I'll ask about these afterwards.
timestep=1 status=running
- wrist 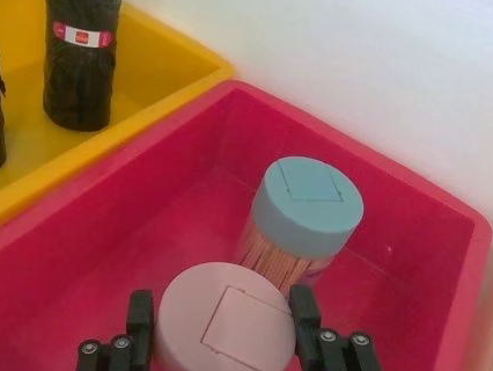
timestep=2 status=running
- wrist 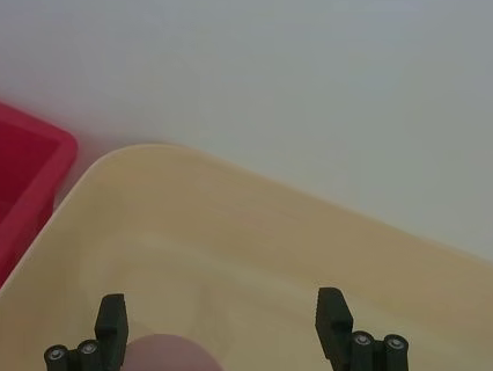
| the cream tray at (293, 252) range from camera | 30.4 cm. |
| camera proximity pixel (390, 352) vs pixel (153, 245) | Pixel (390, 352). |
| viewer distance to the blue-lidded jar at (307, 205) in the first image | 20.4 cm. |
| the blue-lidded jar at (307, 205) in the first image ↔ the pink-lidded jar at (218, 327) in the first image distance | 8.0 cm. |
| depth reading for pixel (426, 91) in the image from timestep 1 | 27.3 cm. |
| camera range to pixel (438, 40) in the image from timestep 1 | 25.8 cm. |
